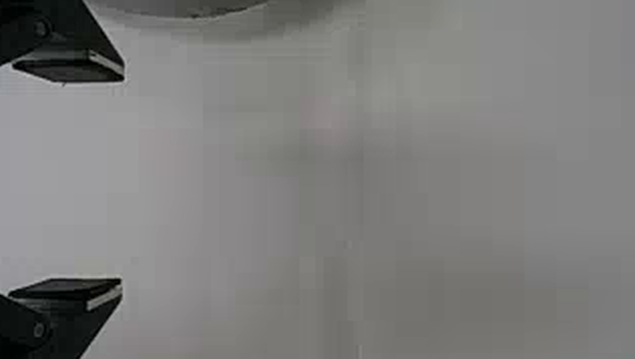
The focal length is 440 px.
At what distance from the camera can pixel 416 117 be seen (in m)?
0.262

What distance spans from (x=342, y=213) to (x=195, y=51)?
0.131 meters

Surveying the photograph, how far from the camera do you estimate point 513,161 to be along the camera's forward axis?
0.264 metres

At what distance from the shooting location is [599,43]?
0.872ft

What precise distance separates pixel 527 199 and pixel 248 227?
169 millimetres

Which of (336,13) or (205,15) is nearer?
(205,15)

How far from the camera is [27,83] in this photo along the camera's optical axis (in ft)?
0.832

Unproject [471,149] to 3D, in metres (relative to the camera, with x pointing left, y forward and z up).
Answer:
(-0.092, 0.263, 0.018)

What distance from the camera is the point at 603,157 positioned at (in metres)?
0.267

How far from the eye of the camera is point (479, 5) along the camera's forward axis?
0.865 feet

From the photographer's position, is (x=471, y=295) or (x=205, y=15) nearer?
(x=205, y=15)

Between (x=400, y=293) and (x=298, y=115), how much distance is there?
124 millimetres

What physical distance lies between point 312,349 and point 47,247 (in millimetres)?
169

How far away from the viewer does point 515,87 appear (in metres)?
0.264

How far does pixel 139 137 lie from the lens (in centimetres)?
25.6

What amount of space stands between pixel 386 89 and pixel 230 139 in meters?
0.098

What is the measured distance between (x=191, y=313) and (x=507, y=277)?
0.192 meters

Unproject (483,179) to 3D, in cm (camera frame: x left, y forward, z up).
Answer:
(-10.0, 26.3, 0.0)

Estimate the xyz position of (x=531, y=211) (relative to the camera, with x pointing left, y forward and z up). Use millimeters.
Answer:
(-130, 265, -20)

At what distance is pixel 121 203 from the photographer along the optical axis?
0.836 ft

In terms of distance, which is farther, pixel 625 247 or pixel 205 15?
pixel 625 247
